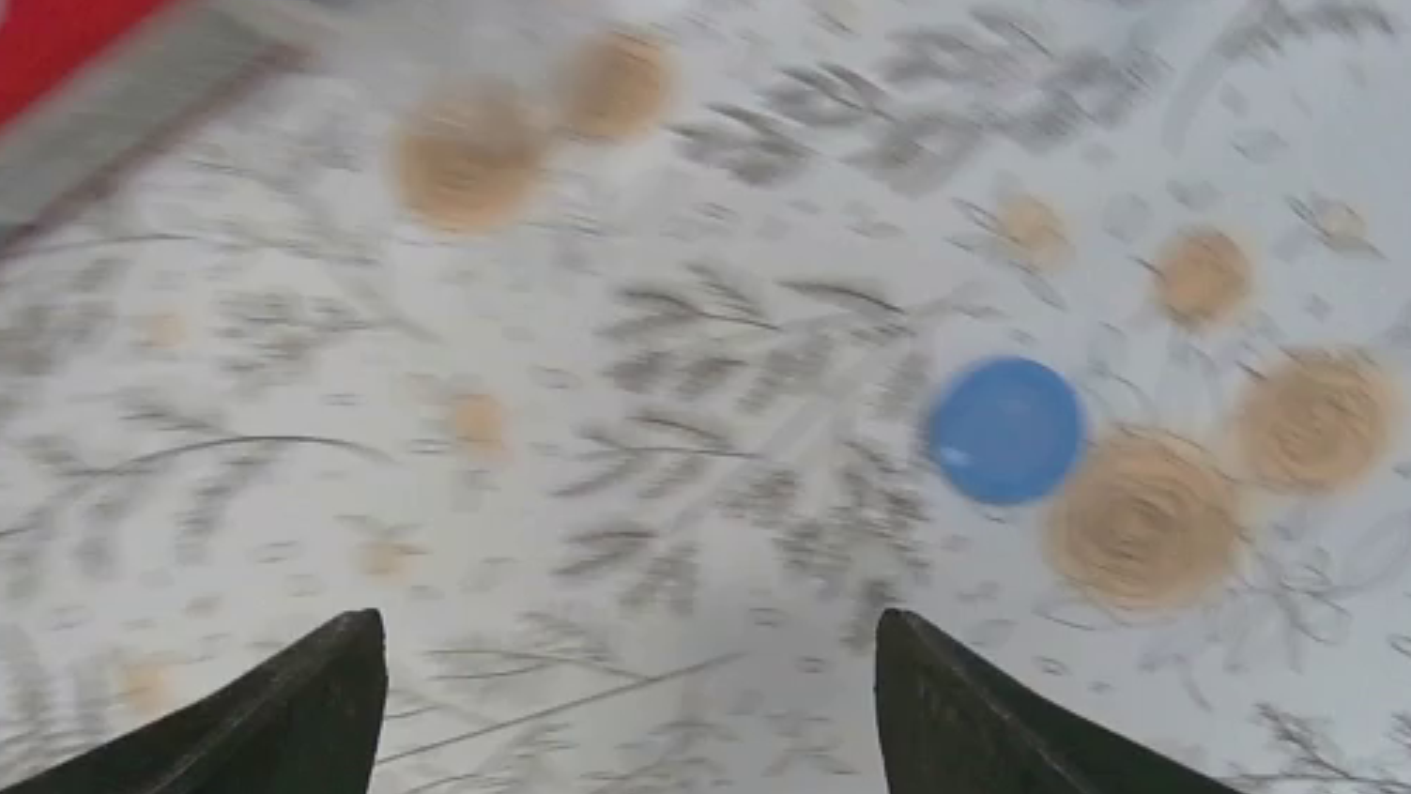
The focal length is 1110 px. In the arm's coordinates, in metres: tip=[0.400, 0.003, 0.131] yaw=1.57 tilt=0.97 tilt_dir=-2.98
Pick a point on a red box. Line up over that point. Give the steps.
Red box: at (57, 46)
Spot straight below the gripper: (745, 614)
Error right in the picture ~ -0.149 m
Error up in the picture ~ 0.131 m
Picture right, in the arm's axes = (cos(yaw), sin(yaw)) = (cos(1.57), sin(1.57)) = (0.001, 1.000)
Picture up, in the arm's axes = (-sin(yaw), cos(yaw)) = (-1.000, 0.001)
Move = error right * picture right + error up * picture up = -0.149 * (0.001, 1.000) + 0.131 * (-1.000, 0.001) = (-0.131, -0.149) m
New position = tip + move = (0.400, 0.003) + (-0.131, -0.149) = (0.269, -0.146) m
Distance to move = sqrt((-0.131)**2 + (-0.149)**2) = 0.198 m
Lined up to begin with (within 0.02 m)? 0.198 >= 0.02, so no
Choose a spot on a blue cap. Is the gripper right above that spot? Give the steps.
Blue cap: at (1009, 426)
Spot straight below the gripper: (745, 614)
Error right in the picture ~ 0.060 m
Error up in the picture ~ 0.042 m
Picture right, in the arm's axes = (cos(yaw), sin(yaw)) = (cos(1.57), sin(1.57)) = (0.001, 1.000)
Picture up, in the arm's axes = (-sin(yaw), cos(yaw)) = (-1.000, 0.001)
Move = error right * picture right + error up * picture up = 0.060 * (0.001, 1.000) + 0.042 * (-1.000, 0.001) = (-0.042, 0.060) m
New position = tip + move = (0.400, 0.003) + (-0.042, 0.060) = (0.358, 0.063) m
Distance to move = sqrt((-0.042)**2 + 0.060**2) = 0.073 m
Lined up (within 0.02 m)? 0.073 >= 0.02, so no
